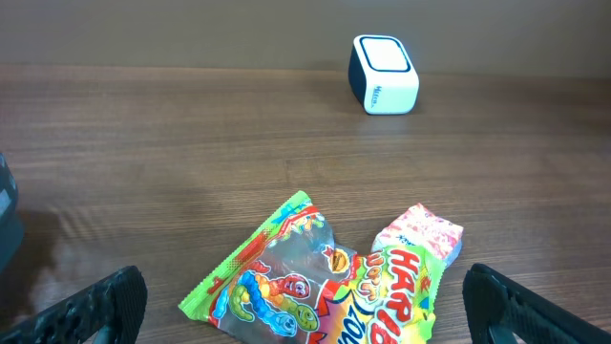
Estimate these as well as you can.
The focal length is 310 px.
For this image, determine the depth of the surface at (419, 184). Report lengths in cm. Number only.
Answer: 37.4
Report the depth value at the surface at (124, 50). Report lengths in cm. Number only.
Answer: 52.7
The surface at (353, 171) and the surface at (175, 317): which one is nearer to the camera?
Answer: surface at (175, 317)
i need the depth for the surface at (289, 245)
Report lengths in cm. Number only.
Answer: 24.7
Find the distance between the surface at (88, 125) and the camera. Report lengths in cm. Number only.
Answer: 39.9
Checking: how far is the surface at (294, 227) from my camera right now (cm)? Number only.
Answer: 26.1
